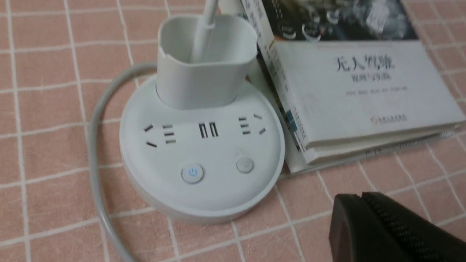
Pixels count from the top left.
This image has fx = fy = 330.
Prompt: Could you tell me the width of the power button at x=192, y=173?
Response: 1.6 centimeters

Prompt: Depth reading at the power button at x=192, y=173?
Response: 24.4 centimeters

